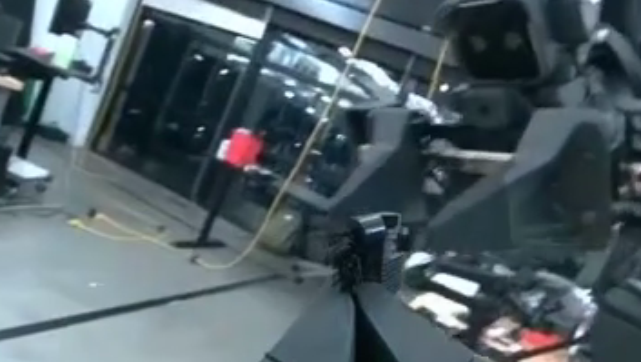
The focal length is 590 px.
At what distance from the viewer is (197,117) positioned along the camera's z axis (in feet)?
18.174

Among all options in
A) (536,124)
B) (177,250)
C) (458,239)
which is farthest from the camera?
(177,250)

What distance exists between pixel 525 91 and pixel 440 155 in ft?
0.165

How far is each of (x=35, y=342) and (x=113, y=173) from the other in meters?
3.429

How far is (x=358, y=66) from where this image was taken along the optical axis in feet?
16.810

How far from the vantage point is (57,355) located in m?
2.405

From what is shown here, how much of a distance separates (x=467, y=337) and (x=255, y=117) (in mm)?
3785

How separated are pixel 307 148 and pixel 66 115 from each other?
7.425ft

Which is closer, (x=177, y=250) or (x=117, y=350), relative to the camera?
(x=117, y=350)

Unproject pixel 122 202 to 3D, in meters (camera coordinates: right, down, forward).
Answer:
(-1.726, 0.193, 5.067)

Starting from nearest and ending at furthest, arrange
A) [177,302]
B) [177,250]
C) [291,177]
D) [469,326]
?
[469,326] < [177,302] < [177,250] < [291,177]

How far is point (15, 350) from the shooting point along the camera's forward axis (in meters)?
2.323

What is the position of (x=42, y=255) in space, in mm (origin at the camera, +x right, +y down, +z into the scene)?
(-1618, 434, 3348)

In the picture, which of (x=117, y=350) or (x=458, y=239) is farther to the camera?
(x=117, y=350)

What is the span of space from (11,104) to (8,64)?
24.2 cm

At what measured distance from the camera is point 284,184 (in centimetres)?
514.2

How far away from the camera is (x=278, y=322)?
3896 millimetres

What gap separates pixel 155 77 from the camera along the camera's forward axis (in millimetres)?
5662

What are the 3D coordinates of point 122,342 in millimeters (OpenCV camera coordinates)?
(-947, 773, 2744)

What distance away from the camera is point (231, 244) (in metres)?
5.182

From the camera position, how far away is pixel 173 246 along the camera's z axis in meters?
4.502

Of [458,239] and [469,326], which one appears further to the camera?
[469,326]

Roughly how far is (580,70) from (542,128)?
55 mm
